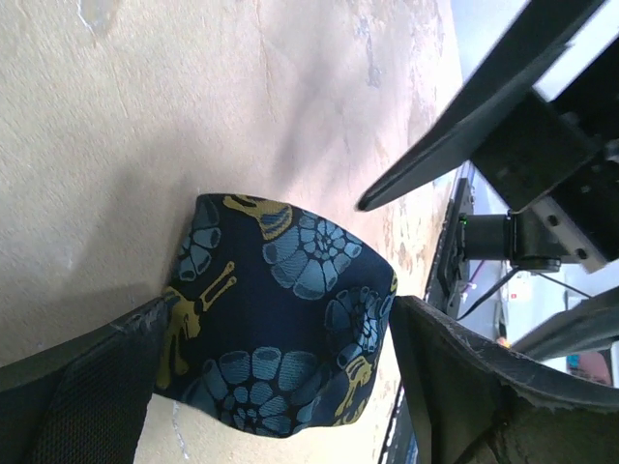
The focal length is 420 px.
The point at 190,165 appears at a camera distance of 17.3 cm.
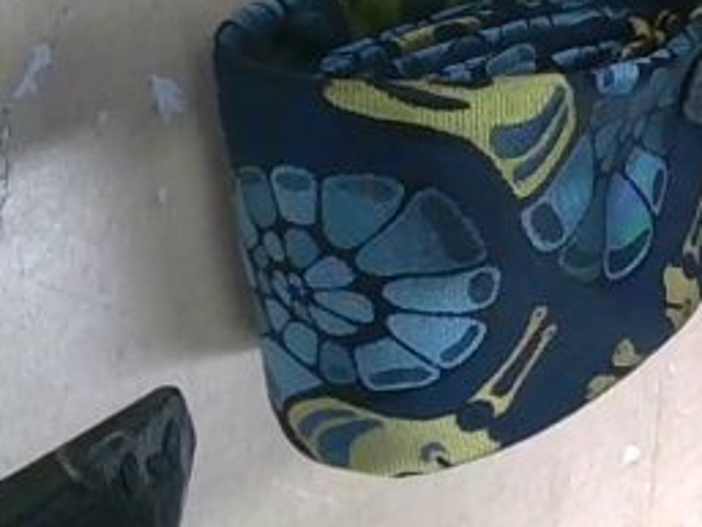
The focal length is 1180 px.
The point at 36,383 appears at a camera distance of 19.7 cm.
